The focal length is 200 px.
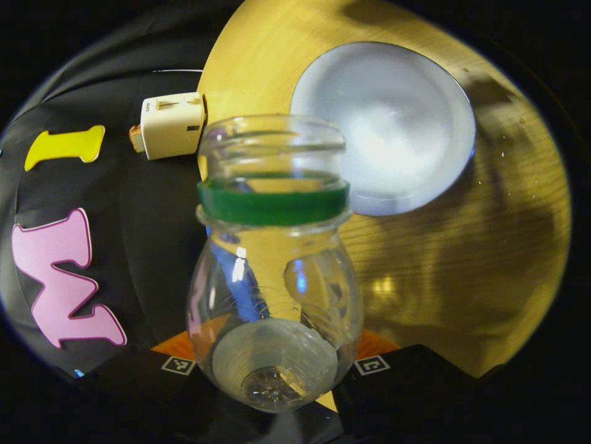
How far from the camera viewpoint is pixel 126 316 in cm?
27.0

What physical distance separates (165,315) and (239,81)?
22.83 inches

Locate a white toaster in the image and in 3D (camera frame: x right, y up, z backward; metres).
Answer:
(172, 125), at (-0.288, 0.266, -0.354)

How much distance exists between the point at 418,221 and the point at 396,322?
11.3 centimetres

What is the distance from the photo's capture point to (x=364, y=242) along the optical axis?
0.175 meters

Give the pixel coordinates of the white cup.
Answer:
[382, 126]

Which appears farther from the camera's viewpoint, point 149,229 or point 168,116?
point 149,229

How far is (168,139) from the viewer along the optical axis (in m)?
0.396

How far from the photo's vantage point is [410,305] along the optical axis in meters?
0.140

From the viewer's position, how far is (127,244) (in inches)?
13.51

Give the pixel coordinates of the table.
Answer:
[467, 259]

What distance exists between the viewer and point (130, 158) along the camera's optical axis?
40.5 centimetres

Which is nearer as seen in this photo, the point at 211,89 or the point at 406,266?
the point at 406,266

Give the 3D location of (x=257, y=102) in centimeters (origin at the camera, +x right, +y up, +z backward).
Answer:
(-5.2, 20.2, -24.1)

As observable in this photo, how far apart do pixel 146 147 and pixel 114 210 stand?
0.206 metres

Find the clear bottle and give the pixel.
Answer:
(274, 271)

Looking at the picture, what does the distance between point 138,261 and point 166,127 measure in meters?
0.367

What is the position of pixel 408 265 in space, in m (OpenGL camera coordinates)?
(0.093, -0.039, -0.140)

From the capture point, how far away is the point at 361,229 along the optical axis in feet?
0.574

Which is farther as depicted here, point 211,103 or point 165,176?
point 165,176

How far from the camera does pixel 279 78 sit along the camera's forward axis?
19.5 centimetres
